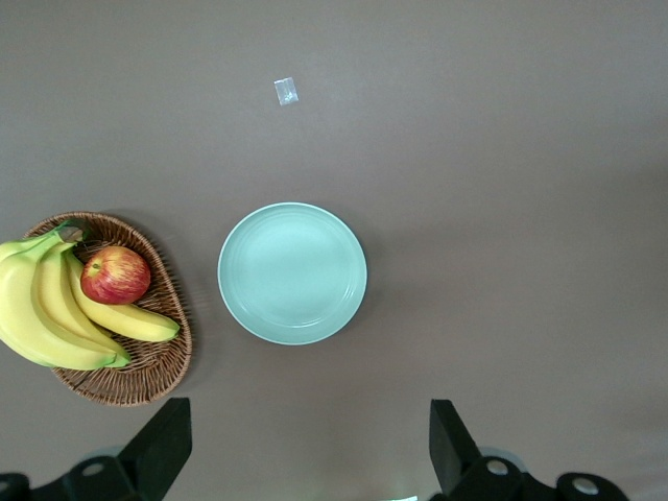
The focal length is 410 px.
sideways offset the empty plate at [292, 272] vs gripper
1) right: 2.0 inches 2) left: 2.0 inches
2

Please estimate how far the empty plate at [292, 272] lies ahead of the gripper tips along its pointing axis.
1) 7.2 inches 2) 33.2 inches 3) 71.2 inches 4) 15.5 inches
4

